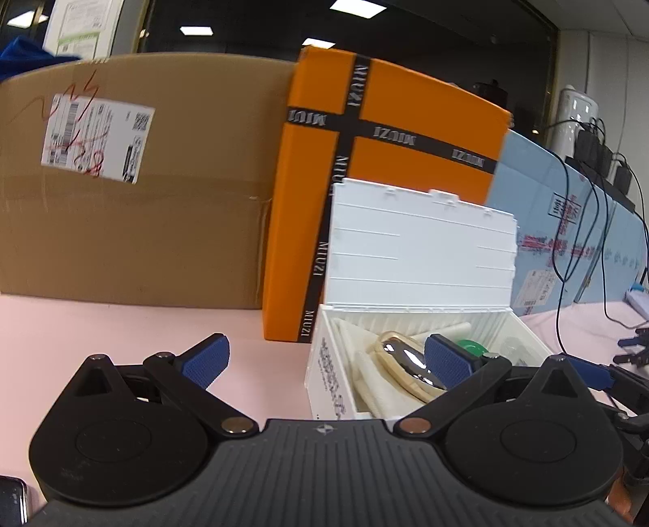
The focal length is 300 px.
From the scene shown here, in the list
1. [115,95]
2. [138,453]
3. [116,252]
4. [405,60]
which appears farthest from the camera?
[405,60]

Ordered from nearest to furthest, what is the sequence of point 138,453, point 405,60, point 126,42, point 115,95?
point 138,453 < point 115,95 < point 126,42 < point 405,60

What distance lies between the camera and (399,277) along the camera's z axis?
25.2 centimetres

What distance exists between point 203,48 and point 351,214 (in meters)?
4.62

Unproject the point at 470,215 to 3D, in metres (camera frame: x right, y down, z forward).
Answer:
(0.140, -0.048, 0.266)

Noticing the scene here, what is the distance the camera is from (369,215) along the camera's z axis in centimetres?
24.1

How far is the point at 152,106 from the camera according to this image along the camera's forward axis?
0.733 feet

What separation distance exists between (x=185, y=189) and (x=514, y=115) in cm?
348.0

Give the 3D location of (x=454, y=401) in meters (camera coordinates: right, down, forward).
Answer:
(0.033, 0.035, 0.066)

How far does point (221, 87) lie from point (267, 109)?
5.0 cm

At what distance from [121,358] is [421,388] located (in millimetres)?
281

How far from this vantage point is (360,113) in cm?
22.0

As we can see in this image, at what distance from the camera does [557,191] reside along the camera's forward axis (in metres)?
0.36

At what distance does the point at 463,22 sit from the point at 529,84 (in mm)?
1142

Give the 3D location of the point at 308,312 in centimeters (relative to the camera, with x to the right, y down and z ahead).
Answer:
(-1.7, 4.9, 30.9)

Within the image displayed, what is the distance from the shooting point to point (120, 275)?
29.5 cm

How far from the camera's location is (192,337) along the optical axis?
11.93 inches

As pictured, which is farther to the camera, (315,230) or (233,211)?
(233,211)

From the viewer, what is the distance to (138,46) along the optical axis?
3.977ft

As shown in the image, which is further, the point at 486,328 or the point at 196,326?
the point at 196,326

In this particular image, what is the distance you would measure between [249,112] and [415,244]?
19.4cm

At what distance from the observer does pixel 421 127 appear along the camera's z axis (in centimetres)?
23.1

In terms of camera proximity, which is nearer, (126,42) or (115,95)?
(115,95)
